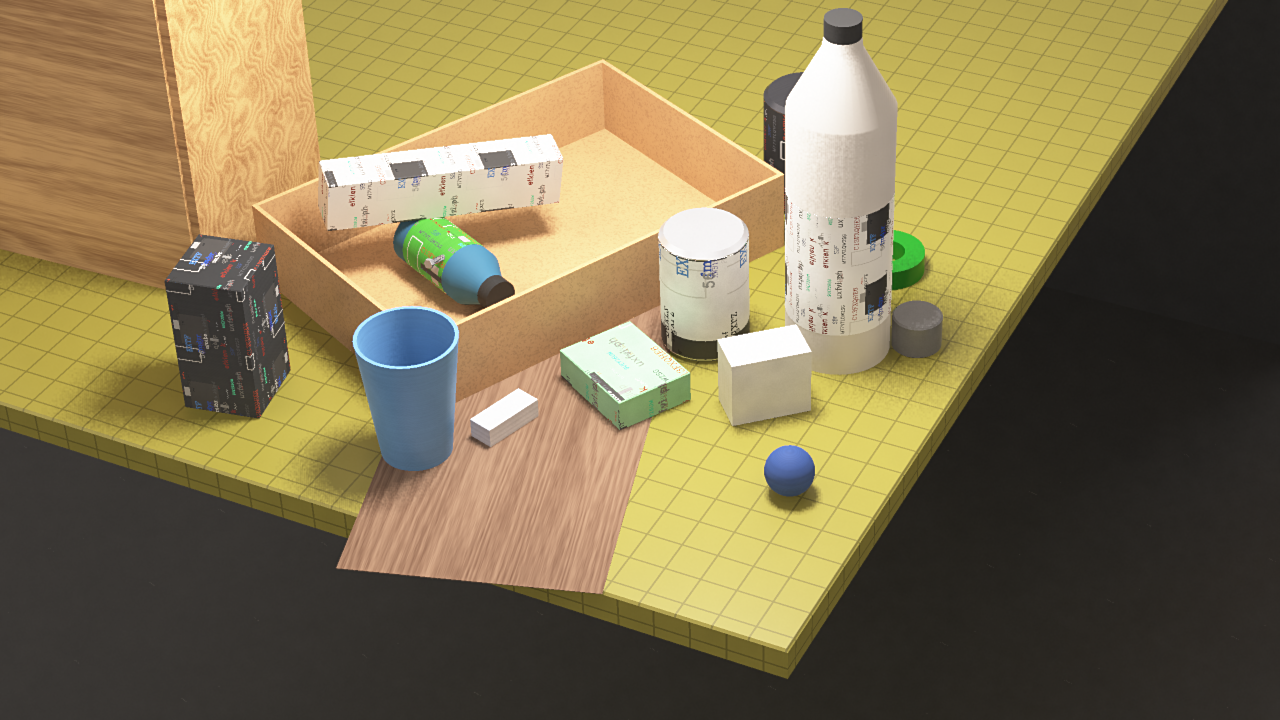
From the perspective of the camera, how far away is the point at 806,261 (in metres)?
2.127

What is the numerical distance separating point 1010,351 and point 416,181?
5.310 feet

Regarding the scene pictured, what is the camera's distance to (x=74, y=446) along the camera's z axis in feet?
7.128

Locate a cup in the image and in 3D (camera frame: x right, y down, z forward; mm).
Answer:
(410, 383), at (-176, 18, 2032)

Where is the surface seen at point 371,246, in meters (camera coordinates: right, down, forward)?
(-0.239, -0.101, 2.349)

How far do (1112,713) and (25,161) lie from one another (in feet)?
4.904

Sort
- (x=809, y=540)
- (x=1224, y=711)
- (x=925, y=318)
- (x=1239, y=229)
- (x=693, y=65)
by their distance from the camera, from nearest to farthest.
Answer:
(x=809, y=540) → (x=925, y=318) → (x=693, y=65) → (x=1224, y=711) → (x=1239, y=229)

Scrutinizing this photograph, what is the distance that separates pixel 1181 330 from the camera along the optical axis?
3.732 m

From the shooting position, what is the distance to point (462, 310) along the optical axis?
2.266 metres

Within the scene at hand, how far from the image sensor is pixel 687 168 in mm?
2406

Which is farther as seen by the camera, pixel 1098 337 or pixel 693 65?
pixel 1098 337

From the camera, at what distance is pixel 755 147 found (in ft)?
8.099

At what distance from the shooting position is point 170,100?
218.2 centimetres

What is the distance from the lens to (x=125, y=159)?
223.9 cm

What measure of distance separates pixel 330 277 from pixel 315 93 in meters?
0.419

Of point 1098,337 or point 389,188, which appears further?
point 1098,337

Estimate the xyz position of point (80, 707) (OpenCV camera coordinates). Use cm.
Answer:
(-67.4, 41.9, 318.4)

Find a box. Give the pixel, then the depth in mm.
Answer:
(228, 325), 2106 mm

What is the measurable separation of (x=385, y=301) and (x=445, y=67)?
1.320ft
